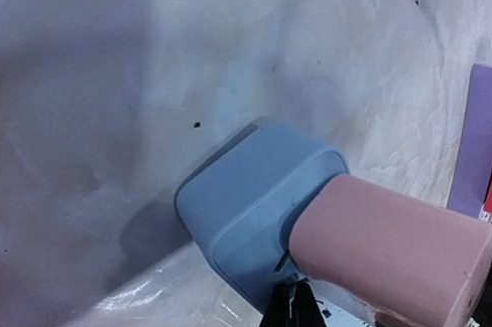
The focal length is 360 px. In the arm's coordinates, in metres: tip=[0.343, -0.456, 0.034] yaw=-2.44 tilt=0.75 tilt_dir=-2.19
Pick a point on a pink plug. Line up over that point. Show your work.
Pink plug: at (395, 255)
Going straight down, the gripper lands at: (230, 251)
Gap right in the picture ≈ 0.004 m
Gap up in the picture ≈ 0.028 m
Picture right, in the arm's axes = (cos(yaw), sin(yaw)) = (cos(-2.44), sin(-2.44)) = (-0.764, -0.645)
Picture up, in the arm's axes = (-sin(yaw), cos(yaw)) = (0.645, -0.764)
Move = gap right × picture right + gap up × picture up = 0.004 × (-0.764, -0.645) + 0.028 × (0.645, -0.764) = (0.015, -0.024) m
Goal = tip + move = (0.343, -0.456) + (0.015, -0.024) = (0.358, -0.480) m
Length of the move = √(0.015² + (-0.024)²) = 0.028 m
Already lined up (within 0.02 m)? 0.028 ≥ 0.02, so no
